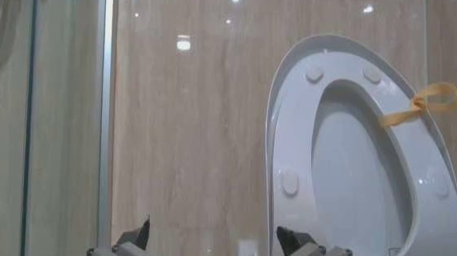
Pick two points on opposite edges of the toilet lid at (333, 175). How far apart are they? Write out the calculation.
Actual size ≈ 36.3 cm
Edges: (267, 175), (454, 175)
Size in the image = 454 - 267 = 187 px
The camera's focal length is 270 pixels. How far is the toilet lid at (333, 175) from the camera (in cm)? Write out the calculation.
Distance = focal length · actual size / size in the image = 270 · 36.3 / 187 = 52.4 cm
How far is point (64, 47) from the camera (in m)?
0.539
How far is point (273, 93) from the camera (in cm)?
55.9
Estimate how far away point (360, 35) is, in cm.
83.0
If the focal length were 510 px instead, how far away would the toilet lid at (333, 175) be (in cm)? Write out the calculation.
Distance = focal length · actual size / size in the image = 510 · 36.3 / 187 = 99.0 cm
